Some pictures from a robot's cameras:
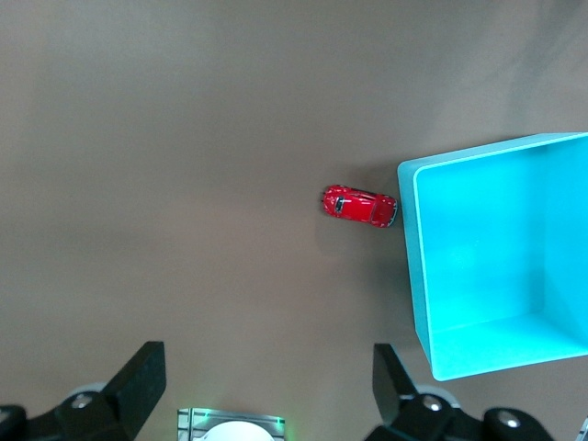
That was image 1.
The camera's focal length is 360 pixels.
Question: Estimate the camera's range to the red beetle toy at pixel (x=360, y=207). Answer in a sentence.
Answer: The red beetle toy at pixel (x=360, y=207) lies at roughly 50.7 cm from the camera.

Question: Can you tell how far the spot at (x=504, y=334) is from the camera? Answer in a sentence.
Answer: The depth of the spot at (x=504, y=334) is 56.6 cm.

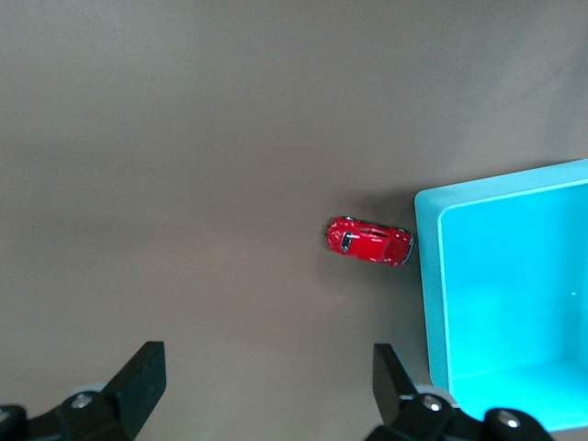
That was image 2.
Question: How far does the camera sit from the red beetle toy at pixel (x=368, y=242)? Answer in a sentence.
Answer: The range from the camera to the red beetle toy at pixel (x=368, y=242) is 43.1 cm.

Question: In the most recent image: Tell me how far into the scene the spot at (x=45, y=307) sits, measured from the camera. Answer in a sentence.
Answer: The spot at (x=45, y=307) appears at a camera distance of 48.5 cm.

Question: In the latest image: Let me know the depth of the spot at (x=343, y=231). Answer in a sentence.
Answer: Looking through the camera, the spot at (x=343, y=231) is about 43.5 cm away.

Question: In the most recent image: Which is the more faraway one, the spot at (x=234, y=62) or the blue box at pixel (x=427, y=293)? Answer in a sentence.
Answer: Between the spot at (x=234, y=62) and the blue box at pixel (x=427, y=293), the greater distance from the camera belongs to the blue box at pixel (x=427, y=293).

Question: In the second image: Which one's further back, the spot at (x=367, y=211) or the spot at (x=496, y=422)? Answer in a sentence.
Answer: Of the pair the spot at (x=367, y=211) and the spot at (x=496, y=422), the one farther out is the spot at (x=367, y=211).

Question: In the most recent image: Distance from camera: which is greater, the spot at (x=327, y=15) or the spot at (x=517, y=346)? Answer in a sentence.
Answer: For the spot at (x=327, y=15) versus the spot at (x=517, y=346), the deeper object is the spot at (x=517, y=346).

